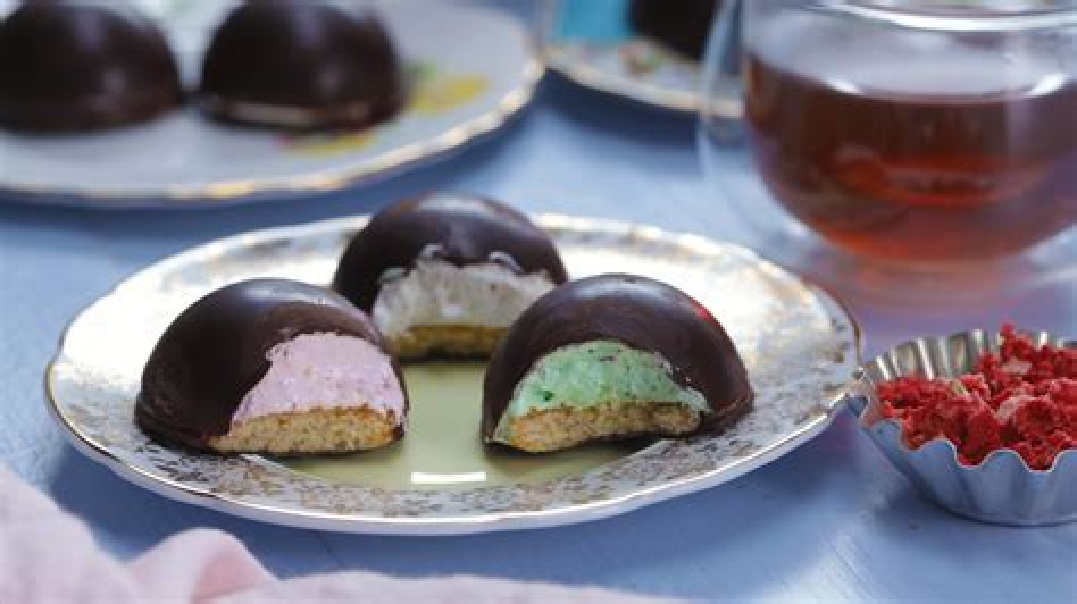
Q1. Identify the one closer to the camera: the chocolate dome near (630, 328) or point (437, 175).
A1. The chocolate dome near (630, 328).

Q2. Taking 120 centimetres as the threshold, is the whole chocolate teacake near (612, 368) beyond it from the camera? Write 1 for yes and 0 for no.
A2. 0

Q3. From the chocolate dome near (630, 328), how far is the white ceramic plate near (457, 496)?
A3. Approx. 5.9 centimetres.

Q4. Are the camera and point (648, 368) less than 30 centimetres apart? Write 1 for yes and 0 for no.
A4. 0

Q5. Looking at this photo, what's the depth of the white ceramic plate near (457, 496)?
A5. Approx. 64.0 centimetres.

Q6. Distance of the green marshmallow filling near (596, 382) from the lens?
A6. Approx. 66.7 centimetres.

